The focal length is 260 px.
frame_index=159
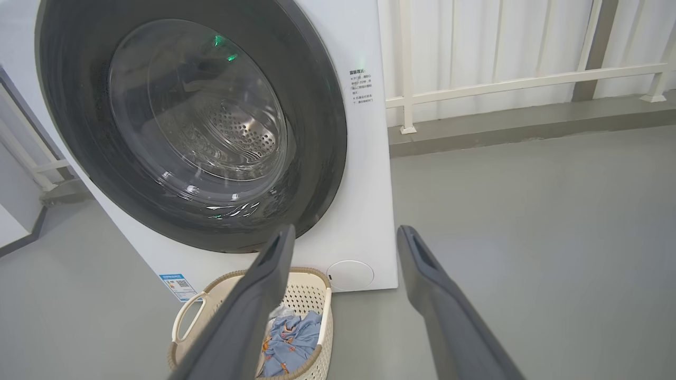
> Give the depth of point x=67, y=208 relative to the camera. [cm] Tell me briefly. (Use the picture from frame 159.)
Roughly 136.1 cm.
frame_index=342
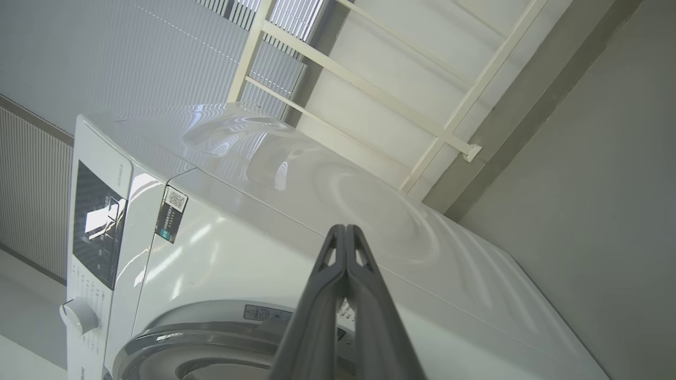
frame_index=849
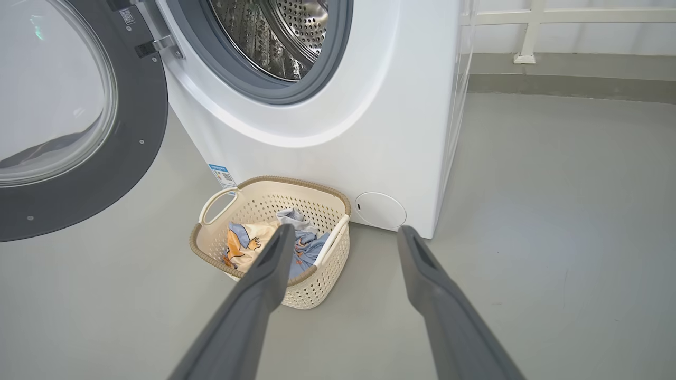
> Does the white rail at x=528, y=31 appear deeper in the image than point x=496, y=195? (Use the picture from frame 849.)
Yes
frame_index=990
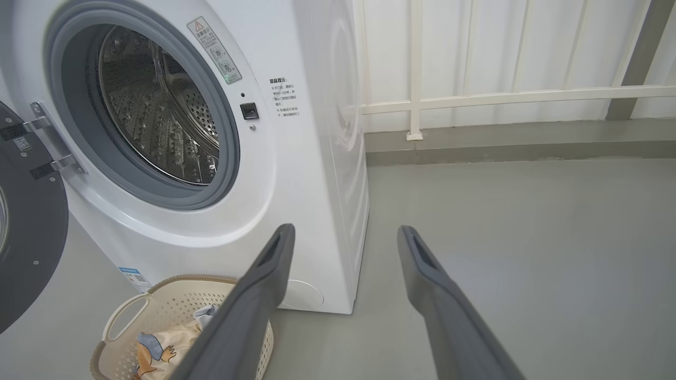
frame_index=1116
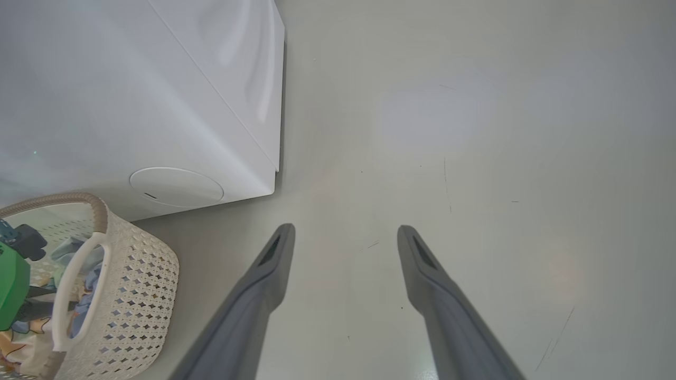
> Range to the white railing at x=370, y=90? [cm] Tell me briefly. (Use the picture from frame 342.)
About 95.3 cm.
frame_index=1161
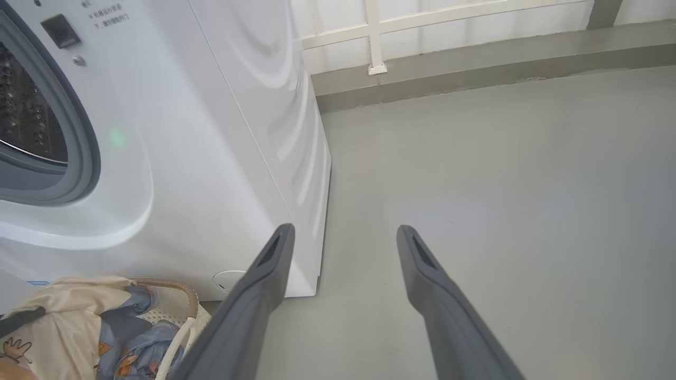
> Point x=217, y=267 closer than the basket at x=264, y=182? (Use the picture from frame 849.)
Yes
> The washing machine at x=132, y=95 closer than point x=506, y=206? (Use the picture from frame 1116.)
Yes
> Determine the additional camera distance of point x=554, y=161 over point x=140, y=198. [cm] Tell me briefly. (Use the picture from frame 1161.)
Roughly 27.1 cm.
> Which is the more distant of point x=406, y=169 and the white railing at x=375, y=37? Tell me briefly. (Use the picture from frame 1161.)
The white railing at x=375, y=37.
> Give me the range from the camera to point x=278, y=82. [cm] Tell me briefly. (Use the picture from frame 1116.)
Roughly 46.3 cm.
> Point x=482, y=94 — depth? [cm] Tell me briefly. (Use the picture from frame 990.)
105.1 cm.
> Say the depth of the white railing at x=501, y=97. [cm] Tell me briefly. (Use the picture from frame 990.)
Approximately 99.4 cm.
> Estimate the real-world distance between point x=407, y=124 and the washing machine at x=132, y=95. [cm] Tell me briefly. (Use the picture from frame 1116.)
approx 32.6 cm
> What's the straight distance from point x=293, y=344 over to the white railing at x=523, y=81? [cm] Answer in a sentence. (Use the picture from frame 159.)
The distance is about 130.7 cm.
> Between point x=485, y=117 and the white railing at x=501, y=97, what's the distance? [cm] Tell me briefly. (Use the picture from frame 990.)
Best guess: 15.9 cm.
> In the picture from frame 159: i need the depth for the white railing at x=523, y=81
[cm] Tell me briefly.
Somewhere near 109.6 cm.
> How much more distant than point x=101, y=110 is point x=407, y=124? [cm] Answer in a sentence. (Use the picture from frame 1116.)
It's 18.2 cm deeper.
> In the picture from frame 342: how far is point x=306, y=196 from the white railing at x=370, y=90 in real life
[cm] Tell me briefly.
roughly 70.4 cm
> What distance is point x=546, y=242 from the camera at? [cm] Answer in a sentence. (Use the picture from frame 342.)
The depth is 64.1 cm.
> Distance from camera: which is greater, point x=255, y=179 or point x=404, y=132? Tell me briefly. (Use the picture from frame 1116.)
point x=404, y=132
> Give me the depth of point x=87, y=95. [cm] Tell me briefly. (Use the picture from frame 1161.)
Somewhere near 22.7 cm.
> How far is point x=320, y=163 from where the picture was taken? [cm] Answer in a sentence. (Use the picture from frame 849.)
It's roughly 49.5 cm from the lens.
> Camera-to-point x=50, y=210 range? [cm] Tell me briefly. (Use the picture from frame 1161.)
Somewhere near 34.6 cm.
